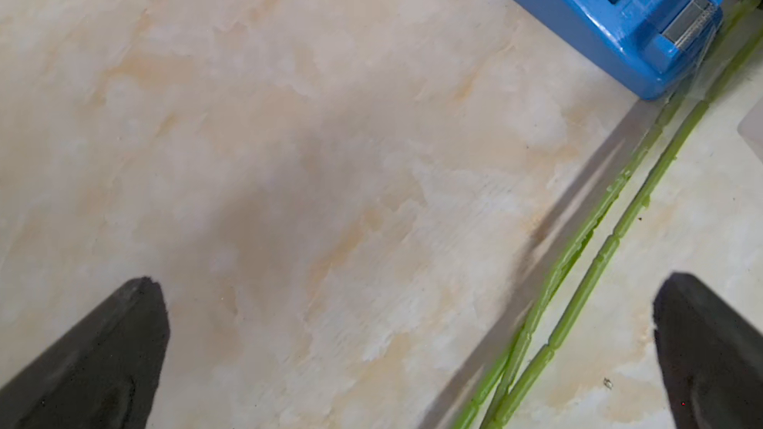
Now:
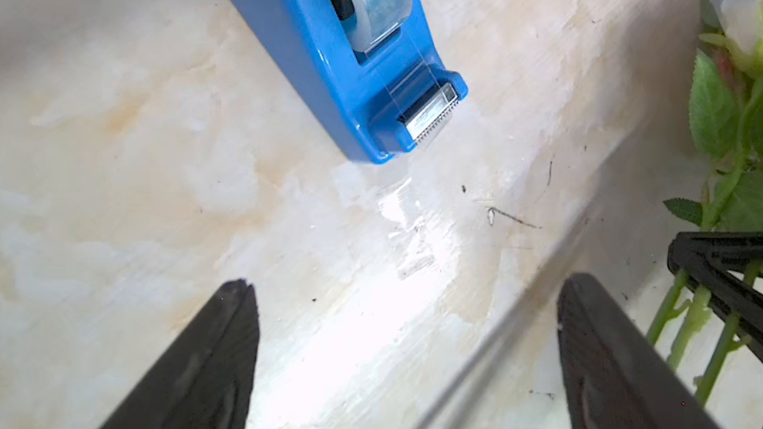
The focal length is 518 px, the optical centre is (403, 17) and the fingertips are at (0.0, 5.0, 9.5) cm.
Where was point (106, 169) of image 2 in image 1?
[460, 123]
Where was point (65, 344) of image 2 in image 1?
[458, 237]
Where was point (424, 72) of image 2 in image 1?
out of view
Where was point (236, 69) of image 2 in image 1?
[529, 45]
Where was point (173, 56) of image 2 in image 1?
[485, 45]
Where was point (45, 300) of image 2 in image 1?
[442, 207]
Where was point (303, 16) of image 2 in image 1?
out of view
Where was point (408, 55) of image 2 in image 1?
out of view
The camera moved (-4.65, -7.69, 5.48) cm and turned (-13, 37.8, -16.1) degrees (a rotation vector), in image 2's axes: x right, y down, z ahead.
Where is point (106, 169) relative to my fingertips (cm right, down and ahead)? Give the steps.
Same point in image 1: (460, 123)
Lens distortion: small
Corrected for the turn = (460, 123) rotated by (13, -37.8, 16.1) degrees = (71, -33)
Shift in y = -33 - 169 = -202 px
Pixels from centre = -33 - 17 = -50 px
Depth = (focal length * move down - pixels from centre * move ahead) / shift = (518 * (-7.69) - (-50) * 5.48) / (-202) = (-3983.42 - (-274)) / (-202) = -3709.42 / (-202) = 18.4 cm
Right of the camera: about -10.6 cm
Down from the camera: about 5.1 cm
From the fingertips = (right, down, depth) - fingertips = (-10.6, 5.1, 18.4) - (0.0, 5.0, 9.5) = (-10.6, 0.1, 8.9) cm
Between the fingers? no
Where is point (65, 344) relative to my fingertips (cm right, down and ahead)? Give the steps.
Same point in image 1: (458, 237)
Lens distortion: small
Corrected for the turn = (458, 237) rotated by (13, -37.8, 16.1) degrees = (36, 89)
Shift in y = 89 - 344 = -255 px
Pixels from centre = 89 - 17 = 72 px
Depth = (focal length * move down - pixels from centre * move ahead) / shift = (518 * (-7.69) - 72 * 5.48) / (-255) = (-3983.42 - 394.56) / (-255) = -4377.98 / (-255) = 17.2 cm
Right of the camera: about -11.3 cm
Down from the camera: about 10.2 cm
From the fingertips = (right, down, depth) - fingertips = (-11.3, 10.2, 17.2) - (0.0, 5.0, 9.5) = (-11.3, 5.2, 7.7) cm
Between the fingers? no
